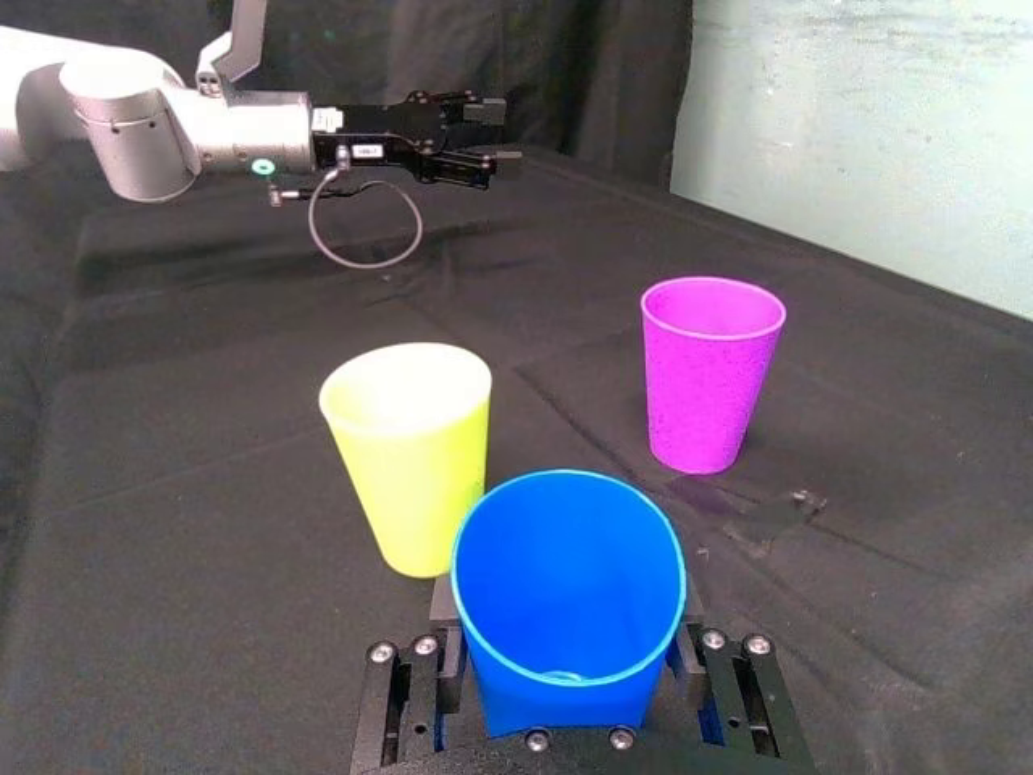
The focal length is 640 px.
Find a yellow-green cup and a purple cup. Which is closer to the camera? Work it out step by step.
Yellow-green cup: pixel (404, 407), depth ≈ 26.5 cm
Purple cup: pixel (694, 310), depth ≈ 31.7 cm
Compare the depths: 26.5 < 31.7
Answer: yellow-green cup
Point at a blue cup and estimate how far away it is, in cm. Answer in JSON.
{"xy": [568, 565], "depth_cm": 18.6}
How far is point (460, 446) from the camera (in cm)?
22.6
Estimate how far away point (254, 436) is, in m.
0.35
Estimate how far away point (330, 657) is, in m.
0.23
